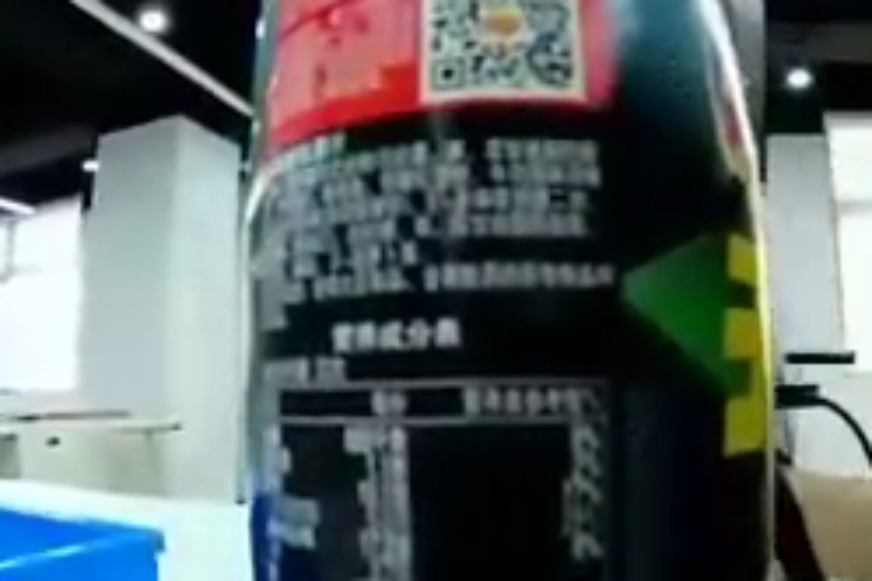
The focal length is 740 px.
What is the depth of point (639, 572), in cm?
6.8
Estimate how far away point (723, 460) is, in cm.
7.4
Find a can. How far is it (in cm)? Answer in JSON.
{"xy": [513, 397], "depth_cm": 6.7}
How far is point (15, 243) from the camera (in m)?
4.962
